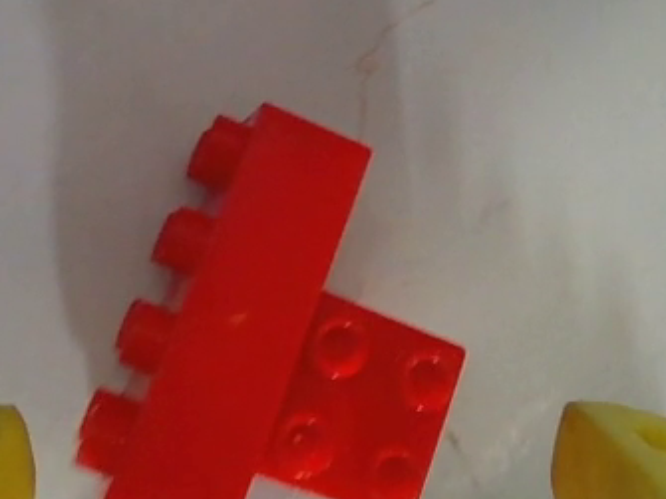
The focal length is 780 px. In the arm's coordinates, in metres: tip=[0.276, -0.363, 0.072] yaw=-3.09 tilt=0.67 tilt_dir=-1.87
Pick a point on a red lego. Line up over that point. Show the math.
Red lego: pixel (285, 382)
Going straight down, the gripper lands at: (256, 419)
Gap right in the image ~ 0.004 m
Gap up in the image ~ 0.006 m
Image right, in the arm's axes = (cos(yaw), sin(yaw)) = (cos(-3.09), sin(-3.09)) = (-0.999, -0.052)
Image up, in the arm's axes = (-sin(yaw), cos(yaw)) = (0.052, -0.999)
Move = gap right * image right + gap up * image up = 0.004 * (-0.999, -0.052) + 0.006 * (0.052, -0.999) = (-0.004, -0.006) m
Target = tip + move = (0.276, -0.363) + (-0.004, -0.006) = (0.272, -0.369) m
Length of the move = sqrt((-0.004)**2 + (-0.006)**2) = 0.007 m
Lined up already (within 0.02 m)? 0.007 < 0.02, so yes
